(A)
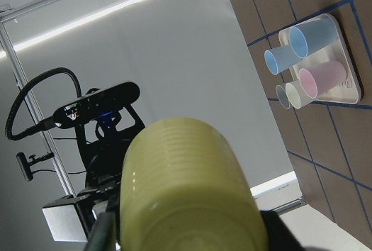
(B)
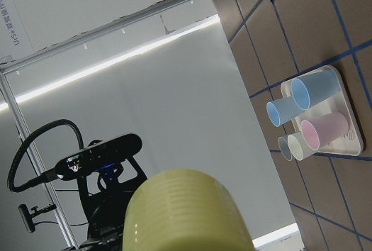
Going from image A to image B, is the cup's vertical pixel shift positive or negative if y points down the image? positive
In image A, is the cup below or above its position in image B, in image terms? above
